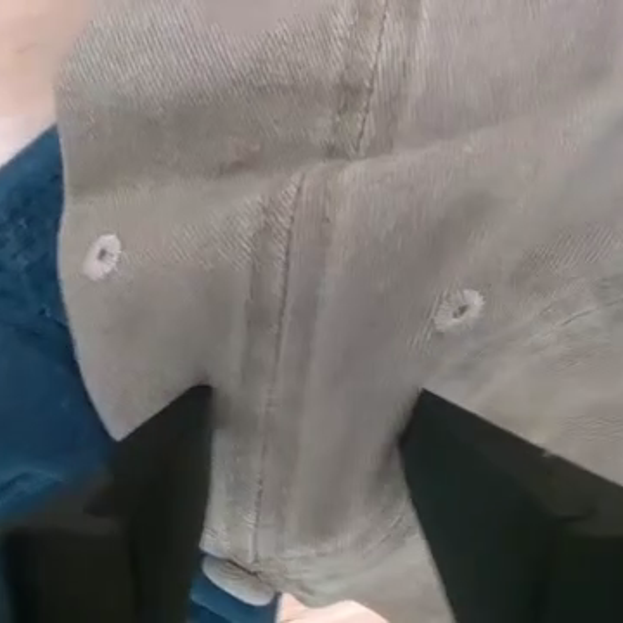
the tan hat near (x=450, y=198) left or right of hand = Right
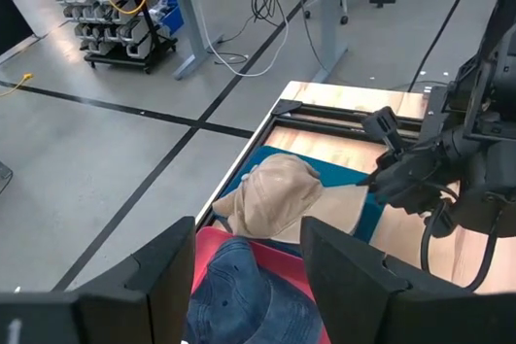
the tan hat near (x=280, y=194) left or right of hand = Right
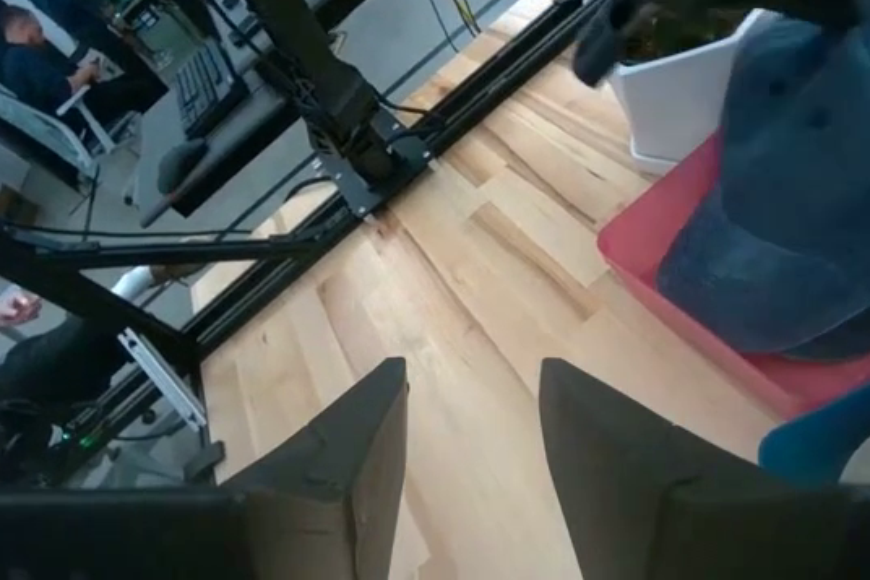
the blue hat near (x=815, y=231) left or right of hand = Right
